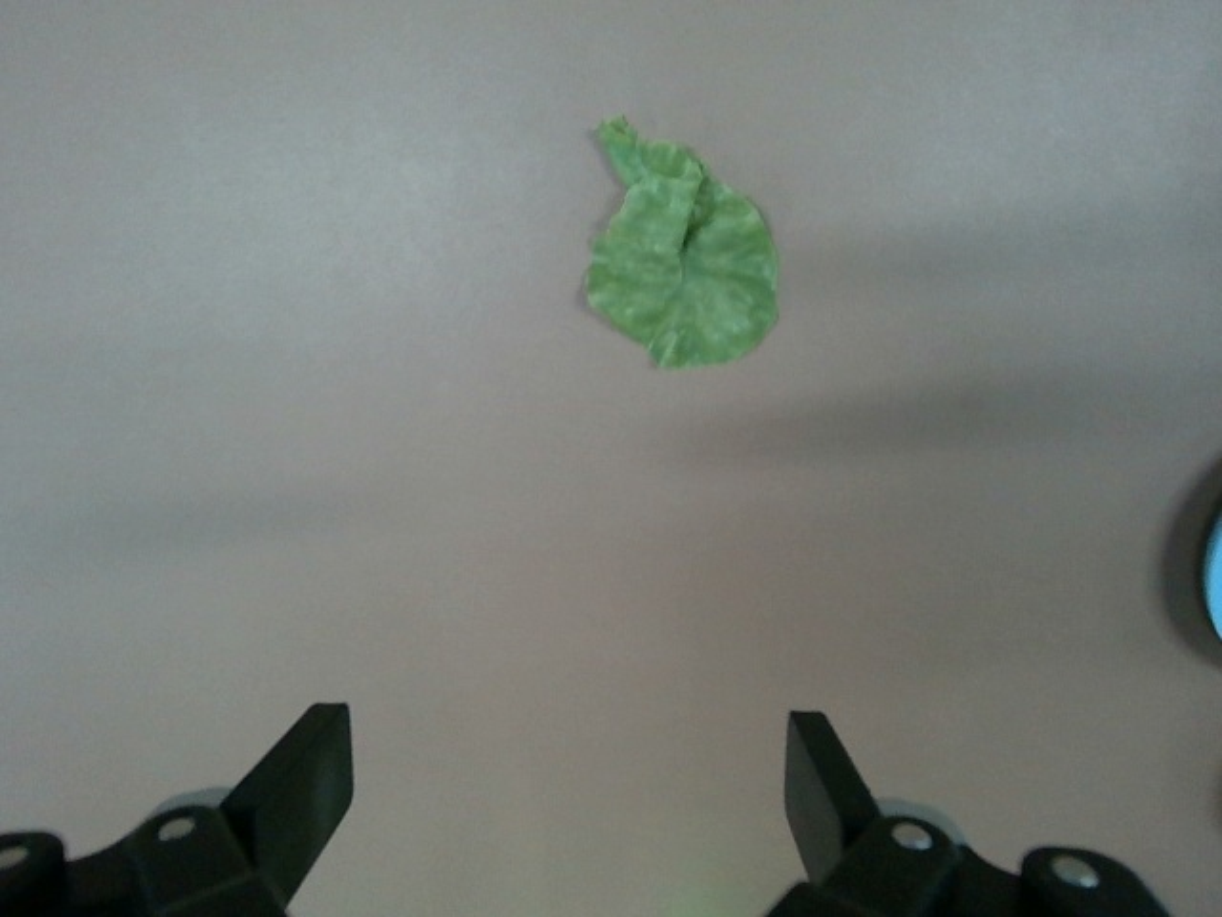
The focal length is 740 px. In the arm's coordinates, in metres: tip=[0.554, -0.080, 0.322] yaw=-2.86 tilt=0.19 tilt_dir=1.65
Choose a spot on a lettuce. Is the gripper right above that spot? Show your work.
Lettuce: pixel (682, 268)
Spot straight below the gripper: (619, 426)
Error right in the picture ≈ 0.039 m
Error up in the picture ≈ 0.096 m
Picture right, in the arm's axes = (cos(yaw), sin(yaw)) = (cos(-2.86), sin(-2.86)) = (-0.961, -0.278)
Picture up, in the arm's axes = (-sin(yaw), cos(yaw)) = (0.278, -0.961)
Move = error right * picture right + error up * picture up = 0.039 * (-0.961, -0.278) + 0.096 * (0.278, -0.961) = (-0.011, -0.103) m
Goal = tip + move = (0.554, -0.080) + (-0.011, -0.103) = (0.543, -0.183) m
Length of the move = sqrt((-0.011)^2 + (-0.103)^2) = 0.104 m
Lined up (within 0.02 m)? 0.104 >= 0.02, so no
